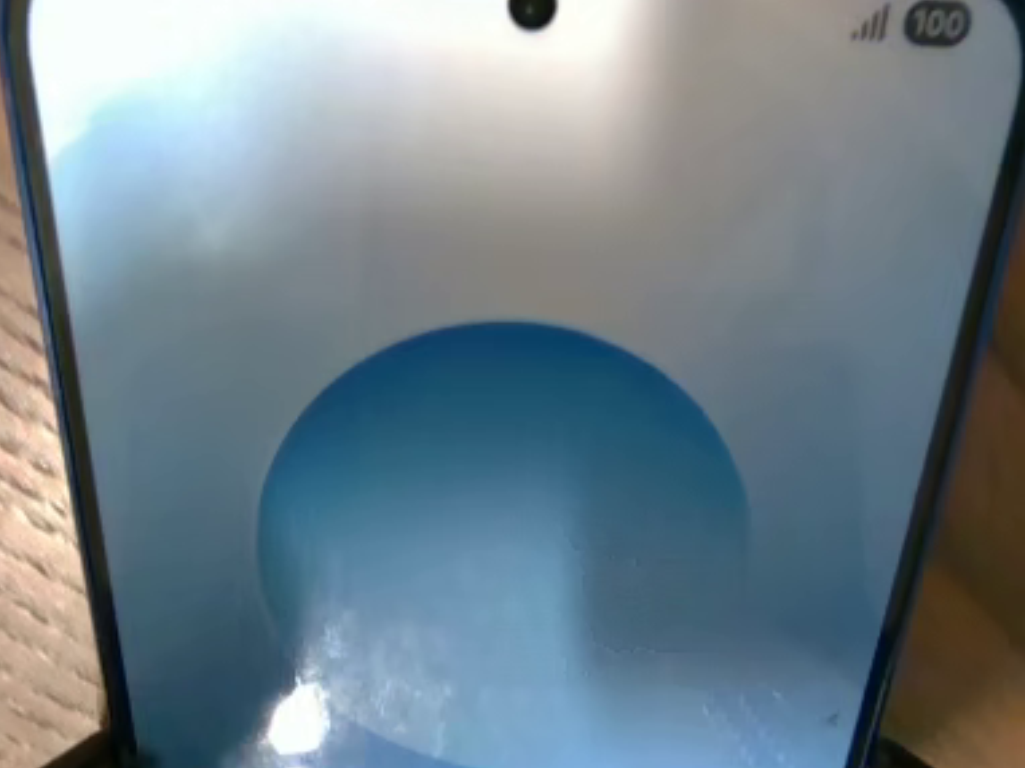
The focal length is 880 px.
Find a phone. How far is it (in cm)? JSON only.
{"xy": [521, 261], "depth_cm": 6.8}
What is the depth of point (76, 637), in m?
0.091
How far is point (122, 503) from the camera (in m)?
0.076
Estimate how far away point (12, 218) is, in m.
0.074
